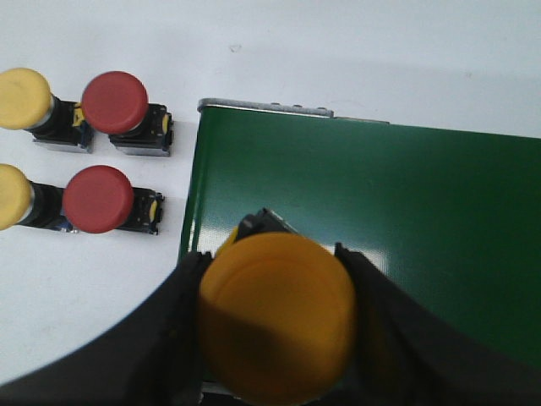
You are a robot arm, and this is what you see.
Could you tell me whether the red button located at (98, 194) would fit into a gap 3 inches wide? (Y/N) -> Y
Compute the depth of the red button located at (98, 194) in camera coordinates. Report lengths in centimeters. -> 23.0 centimeters
